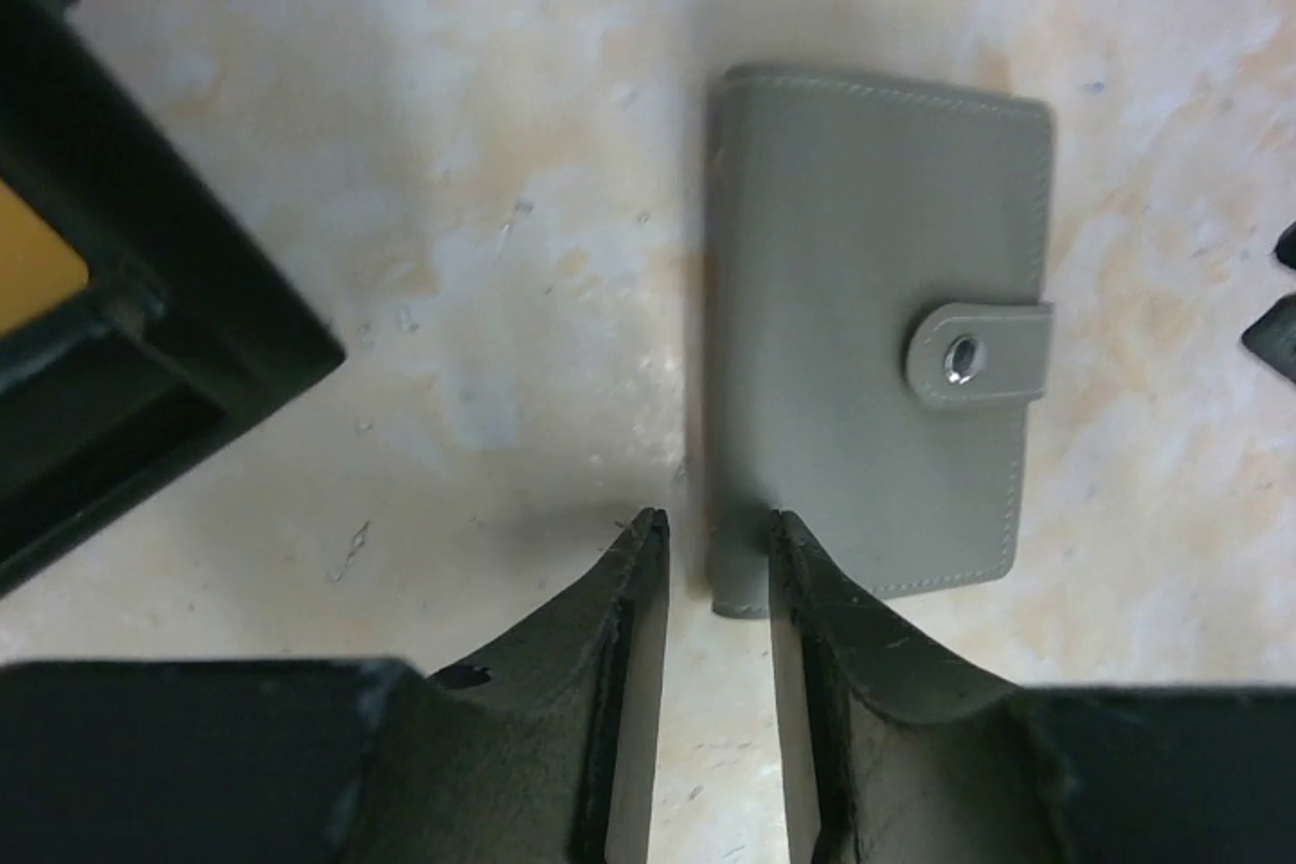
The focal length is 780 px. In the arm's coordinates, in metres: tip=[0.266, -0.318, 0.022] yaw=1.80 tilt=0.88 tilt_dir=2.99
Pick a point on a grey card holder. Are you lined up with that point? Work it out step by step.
Grey card holder: pixel (875, 328)
Spot straight below the gripper: (700, 525)
Error right in the image ≈ 0.032 m
Error up in the image ≈ 0.040 m
Image right, in the arm's axes = (cos(yaw), sin(yaw)) = (cos(1.80), sin(1.80)) = (-0.227, 0.974)
Image up, in the arm's axes = (-sin(yaw), cos(yaw)) = (-0.974, -0.227)
Move = error right · image right + error up · image up = 0.032 · (-0.227, 0.974) + 0.040 · (-0.974, -0.227) = (-0.046, 0.022) m
Target = tip + move = (0.266, -0.318) + (-0.046, 0.022) = (0.220, -0.296) m
Length of the move = √((-0.046)² + 0.022²) = 0.051 m
Lined up (within 0.02 m)? 0.051 ≥ 0.02, so no
